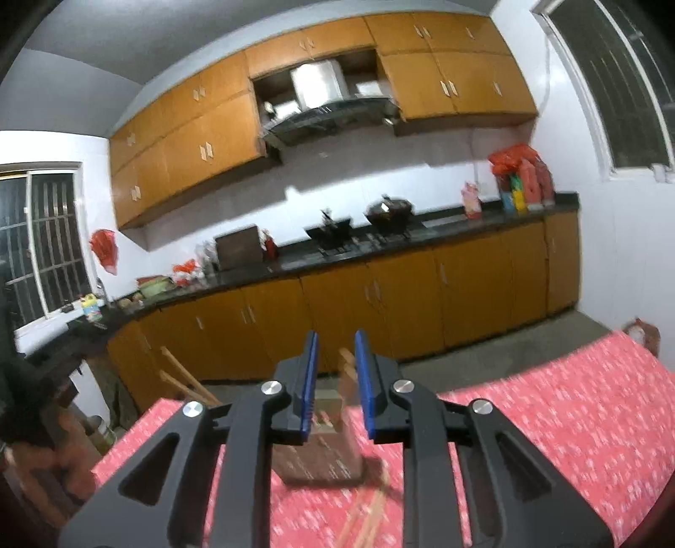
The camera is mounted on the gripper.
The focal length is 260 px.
- Pixel x=364, y=74 closer than 0.8 m to the lens?
a. No b. Yes
- a
- What's the range from the camera to pixel x=346, y=491?
a. 0.15 m b. 0.27 m c. 0.08 m
- b
- Along the viewing direction, how far away is pixel x=456, y=390?
a. 1.16 m b. 2.39 m
- a
- Work out how far pixel x=271, y=348 is from the camera's viewpoint.
a. 1.56 m b. 0.81 m c. 0.42 m d. 0.21 m
- a
- Depth-wise, which is further back, pixel x=426, y=140 or pixel x=328, y=459?
a. pixel x=328, y=459 b. pixel x=426, y=140
- b
- Depth to pixel x=185, y=269, please.
a. 2.01 m b. 1.16 m
- a
